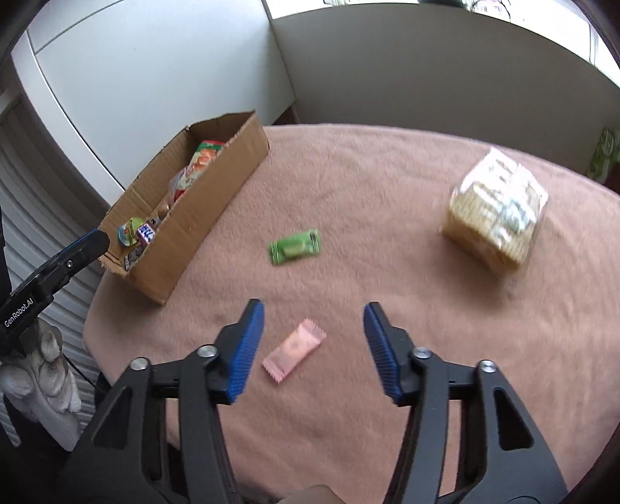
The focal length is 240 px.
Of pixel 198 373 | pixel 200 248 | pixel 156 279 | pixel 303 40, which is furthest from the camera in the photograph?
pixel 303 40

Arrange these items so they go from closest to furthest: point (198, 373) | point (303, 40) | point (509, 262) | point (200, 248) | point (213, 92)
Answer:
point (198, 373) < point (509, 262) < point (200, 248) < point (213, 92) < point (303, 40)

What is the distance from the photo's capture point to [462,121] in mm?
536

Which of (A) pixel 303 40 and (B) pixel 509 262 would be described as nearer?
(B) pixel 509 262

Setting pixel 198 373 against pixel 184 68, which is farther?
pixel 184 68

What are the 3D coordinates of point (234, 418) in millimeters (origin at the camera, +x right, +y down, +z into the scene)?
(-57, 129, 136)

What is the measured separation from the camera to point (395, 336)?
0.279ft

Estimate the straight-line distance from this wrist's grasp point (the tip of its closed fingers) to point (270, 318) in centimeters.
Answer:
6.2

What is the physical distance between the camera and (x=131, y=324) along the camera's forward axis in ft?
0.669

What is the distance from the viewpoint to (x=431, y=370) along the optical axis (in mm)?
64

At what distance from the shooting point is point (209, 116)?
43.8cm

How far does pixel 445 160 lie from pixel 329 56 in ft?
1.832

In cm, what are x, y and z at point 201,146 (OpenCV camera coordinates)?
(-14.7, -13.2, 27.8)

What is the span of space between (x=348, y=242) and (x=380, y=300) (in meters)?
0.059

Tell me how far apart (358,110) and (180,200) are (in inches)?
26.27

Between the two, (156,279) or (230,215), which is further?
(230,215)

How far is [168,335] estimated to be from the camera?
0.187 metres

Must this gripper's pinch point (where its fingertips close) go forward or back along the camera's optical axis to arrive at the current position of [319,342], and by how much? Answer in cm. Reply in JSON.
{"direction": "forward", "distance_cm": 2.9}

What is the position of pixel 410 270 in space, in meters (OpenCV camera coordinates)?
(0.077, 0.020, 0.174)

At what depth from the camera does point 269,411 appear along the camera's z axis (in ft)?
0.447

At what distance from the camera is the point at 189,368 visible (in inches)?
2.52

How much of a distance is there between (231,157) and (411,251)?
209 mm

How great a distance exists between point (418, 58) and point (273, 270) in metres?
0.655

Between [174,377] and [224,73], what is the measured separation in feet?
1.959

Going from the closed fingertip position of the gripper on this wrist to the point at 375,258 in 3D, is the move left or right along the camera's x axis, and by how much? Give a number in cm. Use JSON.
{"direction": "right", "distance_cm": 5.1}

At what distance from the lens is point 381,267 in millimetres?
182

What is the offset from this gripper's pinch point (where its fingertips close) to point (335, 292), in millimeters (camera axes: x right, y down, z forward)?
(17, 0, 49)
